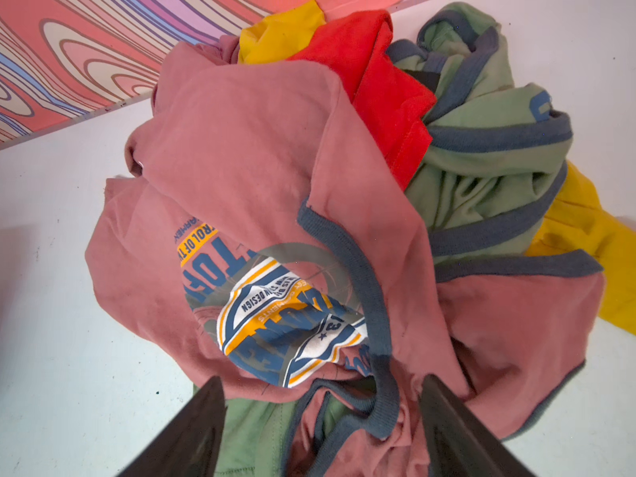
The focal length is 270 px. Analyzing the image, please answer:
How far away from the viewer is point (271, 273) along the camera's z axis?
18.6 cm

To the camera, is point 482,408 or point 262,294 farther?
point 262,294

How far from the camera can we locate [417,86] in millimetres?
188

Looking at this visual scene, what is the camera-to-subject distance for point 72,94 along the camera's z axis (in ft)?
1.438

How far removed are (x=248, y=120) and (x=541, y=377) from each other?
0.720 feet

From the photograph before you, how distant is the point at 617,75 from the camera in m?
0.239

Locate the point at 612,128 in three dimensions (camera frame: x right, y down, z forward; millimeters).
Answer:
(253, -88, 229)

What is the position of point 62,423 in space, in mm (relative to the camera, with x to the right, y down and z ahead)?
(-286, 195, 300)

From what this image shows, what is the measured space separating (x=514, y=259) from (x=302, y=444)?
194mm

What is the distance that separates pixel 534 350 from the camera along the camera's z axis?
0.449ft

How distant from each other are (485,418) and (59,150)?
63.3 centimetres

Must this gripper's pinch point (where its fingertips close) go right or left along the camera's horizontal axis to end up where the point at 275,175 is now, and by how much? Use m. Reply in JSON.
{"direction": "left", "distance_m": 0.026}

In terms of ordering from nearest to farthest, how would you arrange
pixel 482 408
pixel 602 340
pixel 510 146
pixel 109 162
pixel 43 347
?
pixel 482 408 → pixel 510 146 → pixel 602 340 → pixel 43 347 → pixel 109 162

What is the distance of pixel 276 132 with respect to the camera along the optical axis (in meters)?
0.172

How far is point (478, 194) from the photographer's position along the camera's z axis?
0.179 m

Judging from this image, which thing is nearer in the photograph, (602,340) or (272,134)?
(272,134)

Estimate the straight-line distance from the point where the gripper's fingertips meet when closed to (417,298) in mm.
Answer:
97

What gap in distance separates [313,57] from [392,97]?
0.062 meters

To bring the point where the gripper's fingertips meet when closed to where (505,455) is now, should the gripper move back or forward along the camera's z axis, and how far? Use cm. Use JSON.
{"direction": "back", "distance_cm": 3.4}

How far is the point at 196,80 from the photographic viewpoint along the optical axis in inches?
7.85

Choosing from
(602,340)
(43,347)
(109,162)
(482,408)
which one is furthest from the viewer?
(109,162)

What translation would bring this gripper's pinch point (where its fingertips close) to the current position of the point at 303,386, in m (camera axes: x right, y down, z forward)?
(-0.010, 0.056, 0.110)

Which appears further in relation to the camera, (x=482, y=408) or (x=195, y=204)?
(x=195, y=204)

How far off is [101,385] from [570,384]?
1.438ft

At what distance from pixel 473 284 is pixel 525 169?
8.0 centimetres

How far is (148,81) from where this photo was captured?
0.428 metres

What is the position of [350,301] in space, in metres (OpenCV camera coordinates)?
(0.022, 0.041, 0.185)
